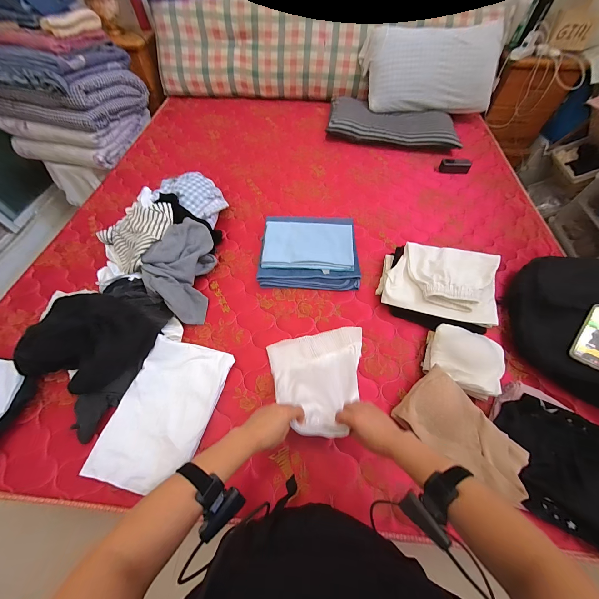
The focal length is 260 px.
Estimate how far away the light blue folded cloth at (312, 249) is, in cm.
90.7
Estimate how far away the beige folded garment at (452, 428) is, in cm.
61.2
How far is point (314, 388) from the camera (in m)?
0.57
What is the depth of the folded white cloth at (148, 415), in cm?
64.4
